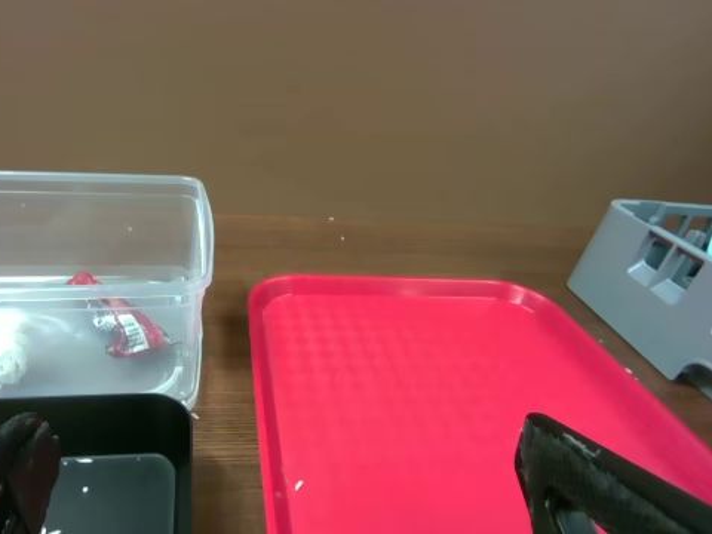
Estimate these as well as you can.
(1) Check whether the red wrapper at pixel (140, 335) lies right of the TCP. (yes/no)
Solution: no
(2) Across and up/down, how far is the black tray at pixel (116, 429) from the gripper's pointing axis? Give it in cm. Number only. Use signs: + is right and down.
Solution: [-9.9, 13.4]
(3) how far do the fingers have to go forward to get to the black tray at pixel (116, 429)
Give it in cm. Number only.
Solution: 13.8
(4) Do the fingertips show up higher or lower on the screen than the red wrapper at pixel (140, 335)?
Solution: lower
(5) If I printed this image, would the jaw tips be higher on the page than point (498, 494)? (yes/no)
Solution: yes
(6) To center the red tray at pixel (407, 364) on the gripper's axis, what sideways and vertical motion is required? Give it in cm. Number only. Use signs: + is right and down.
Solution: [9.5, 16.4]
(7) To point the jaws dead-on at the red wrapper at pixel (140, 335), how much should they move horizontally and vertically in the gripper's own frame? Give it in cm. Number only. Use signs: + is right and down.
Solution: [-9.2, 9.9]
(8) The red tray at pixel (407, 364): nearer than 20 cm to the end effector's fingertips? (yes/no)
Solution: no
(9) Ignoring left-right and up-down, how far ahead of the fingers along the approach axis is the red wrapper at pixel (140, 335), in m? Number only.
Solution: 0.181
